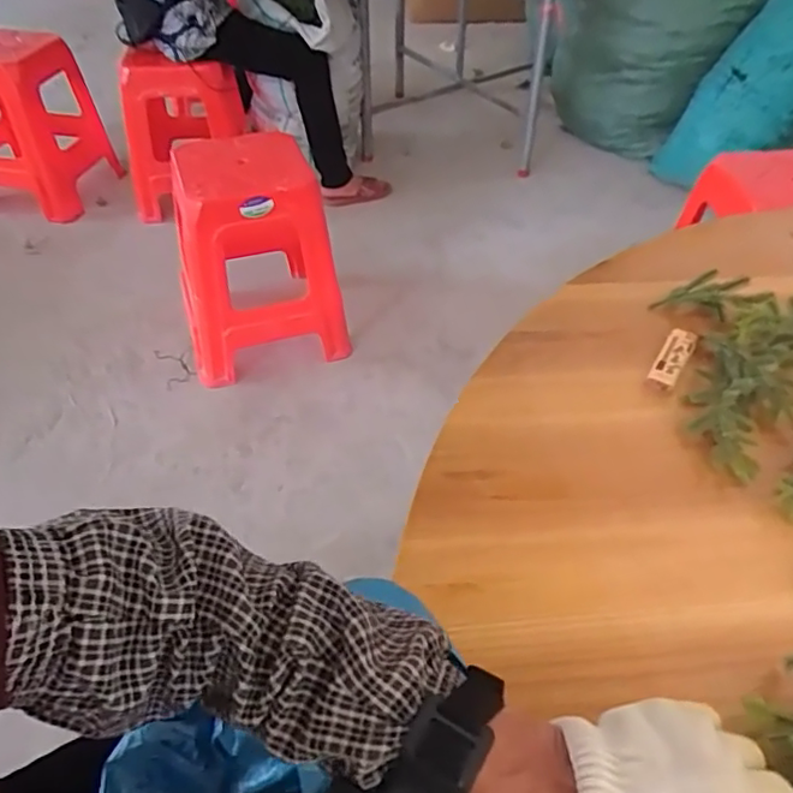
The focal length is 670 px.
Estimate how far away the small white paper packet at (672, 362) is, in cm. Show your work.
Edge pixels: (688, 331), (658, 384)
Actual span ≈ 5.3 cm
Span in the image = sqrt((688 - 658)^2 + (384 - 331)^2) = 61 px
Depth = focal length * actual span / span in the image = 670 * 5.3 / 61 = 58.2 cm
